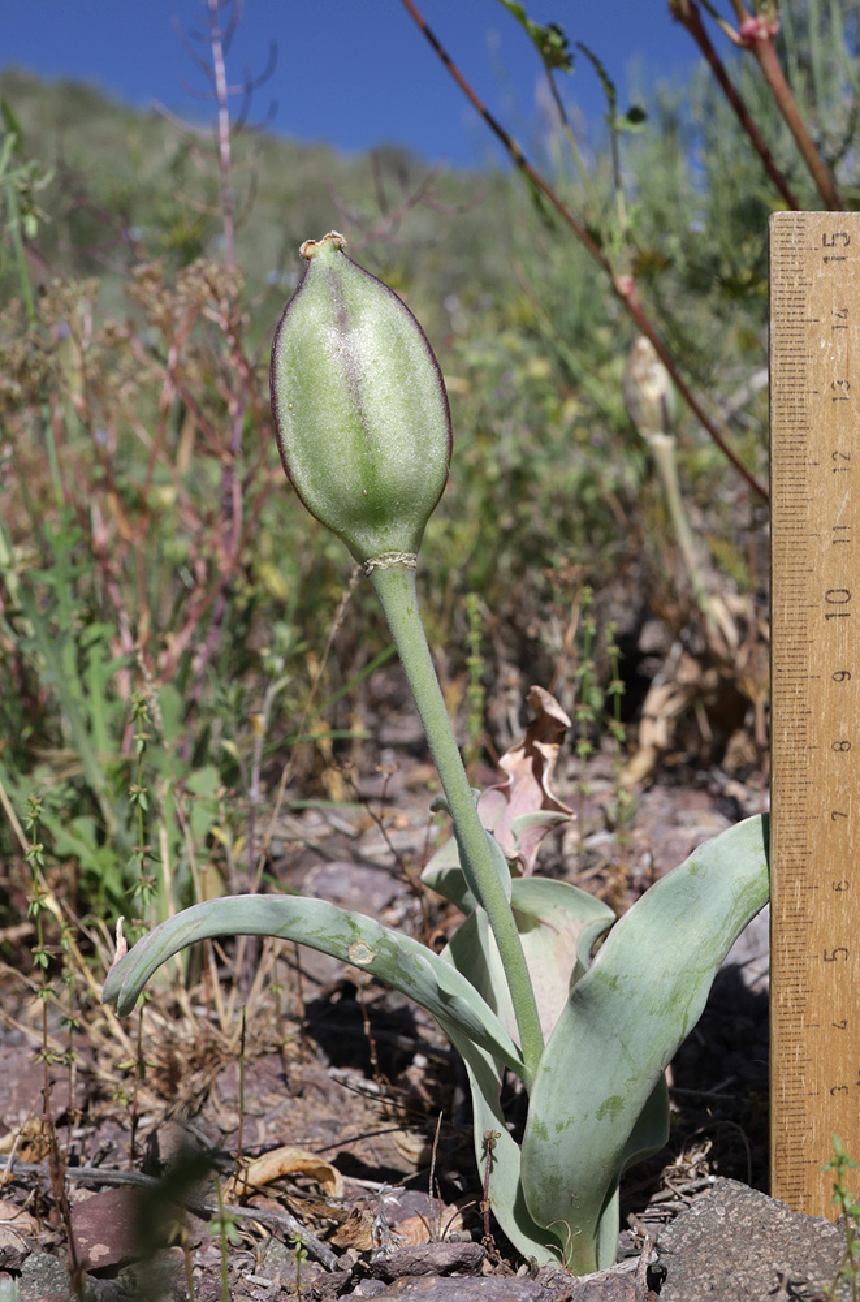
Does the green seed capsule at pixel column 359, row 408 measure wider than 3.7 cm across?
no

how long the green seed capsule at pixel column 359, row 408 is?
~4.4 cm

Of the brown withered leaf at pixel column 528, row 785 and the green seed capsule at pixel column 359, row 408, which is a longer way from the camera?
the brown withered leaf

Ignore everything else; how wide is the brown withered leaf at pixel column 528, row 785?
~1.6 cm

